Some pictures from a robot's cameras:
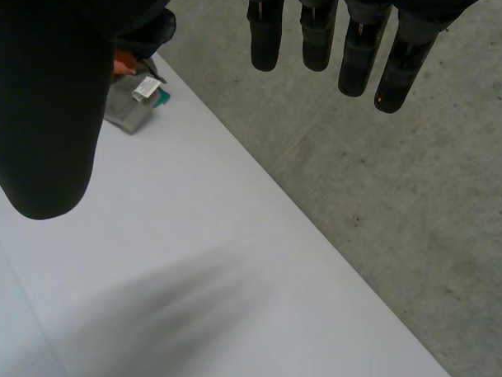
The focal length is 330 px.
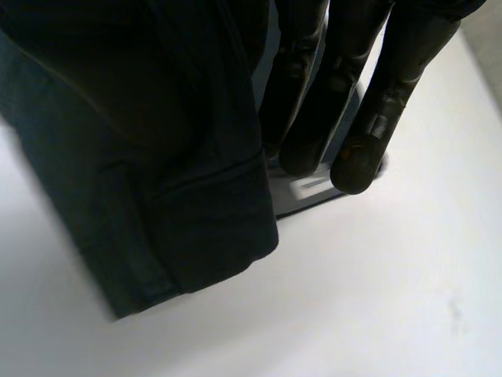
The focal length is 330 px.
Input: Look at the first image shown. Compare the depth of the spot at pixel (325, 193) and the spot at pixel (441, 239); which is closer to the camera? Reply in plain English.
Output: Of the spot at pixel (325, 193) and the spot at pixel (441, 239), the camera is closer to the spot at pixel (441, 239).
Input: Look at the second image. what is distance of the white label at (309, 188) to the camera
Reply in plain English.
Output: The distance from the camera to the white label at (309, 188) comes out to 290 mm.
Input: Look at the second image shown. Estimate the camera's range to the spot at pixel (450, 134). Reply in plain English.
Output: The distance from the camera to the spot at pixel (450, 134) is 466 mm.
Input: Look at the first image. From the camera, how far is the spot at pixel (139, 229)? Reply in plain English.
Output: The range from the camera to the spot at pixel (139, 229) is 369 mm.
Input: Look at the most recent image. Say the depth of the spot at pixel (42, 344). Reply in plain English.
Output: Relative to the camera, the spot at pixel (42, 344) sits at a depth of 164 mm.
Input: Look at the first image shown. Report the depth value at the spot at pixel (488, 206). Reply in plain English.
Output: The picture puts the spot at pixel (488, 206) at a depth of 541 mm.
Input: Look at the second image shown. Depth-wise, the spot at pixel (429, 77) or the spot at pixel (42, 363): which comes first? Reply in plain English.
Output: Between the spot at pixel (42, 363) and the spot at pixel (429, 77), the nearer to the camera turns out to be the spot at pixel (42, 363).
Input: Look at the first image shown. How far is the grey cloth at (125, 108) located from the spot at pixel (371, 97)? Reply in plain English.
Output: The straight-line distance between the grey cloth at (125, 108) and the spot at pixel (371, 97) is 446 mm.
